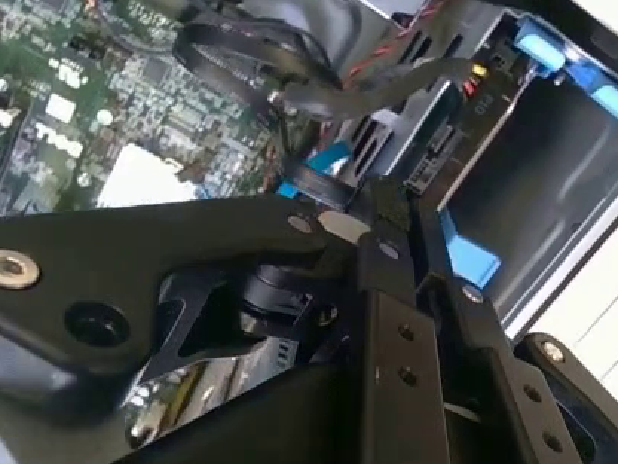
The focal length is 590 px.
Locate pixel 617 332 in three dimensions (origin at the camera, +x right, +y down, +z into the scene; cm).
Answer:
(22.5, 7.3, 40.5)

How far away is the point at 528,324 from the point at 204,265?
0.158m

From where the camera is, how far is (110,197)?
351mm

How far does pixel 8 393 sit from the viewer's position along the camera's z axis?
0.229 ft

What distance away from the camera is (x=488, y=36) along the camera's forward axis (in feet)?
0.615

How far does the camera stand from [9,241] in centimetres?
7.8

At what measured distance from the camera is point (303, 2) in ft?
1.042

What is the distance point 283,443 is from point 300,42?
0.891 feet

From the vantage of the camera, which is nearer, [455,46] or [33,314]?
[33,314]

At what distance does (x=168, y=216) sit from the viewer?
0.098 m

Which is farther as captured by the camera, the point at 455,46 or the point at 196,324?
the point at 455,46

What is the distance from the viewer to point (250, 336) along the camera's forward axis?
0.354ft

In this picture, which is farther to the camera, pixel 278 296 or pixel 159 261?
pixel 278 296

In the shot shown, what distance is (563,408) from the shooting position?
0.335ft

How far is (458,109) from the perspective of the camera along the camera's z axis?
7.64 inches

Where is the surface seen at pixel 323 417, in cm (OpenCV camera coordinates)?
(0.2, 2.5, 8.0)

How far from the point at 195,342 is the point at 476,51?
0.136m

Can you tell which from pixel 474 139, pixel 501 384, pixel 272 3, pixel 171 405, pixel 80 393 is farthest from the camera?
pixel 171 405

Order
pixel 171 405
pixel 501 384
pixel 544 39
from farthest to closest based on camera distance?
pixel 171 405
pixel 544 39
pixel 501 384

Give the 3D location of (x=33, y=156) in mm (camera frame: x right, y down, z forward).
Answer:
(-154, -42, 349)

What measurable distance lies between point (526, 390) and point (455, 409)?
0.040ft

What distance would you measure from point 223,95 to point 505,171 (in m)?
0.157
